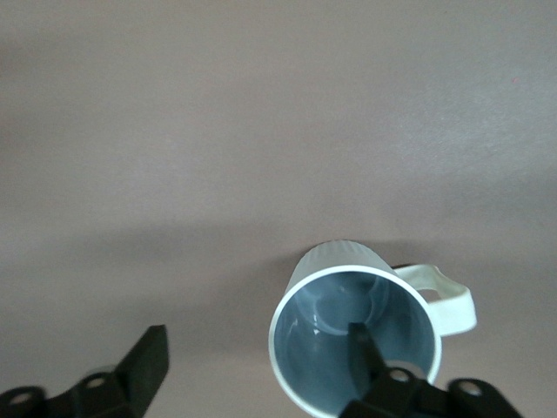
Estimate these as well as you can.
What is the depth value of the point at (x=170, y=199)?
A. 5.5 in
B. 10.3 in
B
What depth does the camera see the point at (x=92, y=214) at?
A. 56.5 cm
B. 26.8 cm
B
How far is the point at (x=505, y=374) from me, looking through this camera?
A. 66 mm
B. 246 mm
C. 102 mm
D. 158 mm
B
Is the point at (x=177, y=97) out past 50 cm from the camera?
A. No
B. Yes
A
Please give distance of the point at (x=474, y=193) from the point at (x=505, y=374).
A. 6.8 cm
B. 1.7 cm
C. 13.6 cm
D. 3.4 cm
C
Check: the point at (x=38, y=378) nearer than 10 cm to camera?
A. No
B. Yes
A
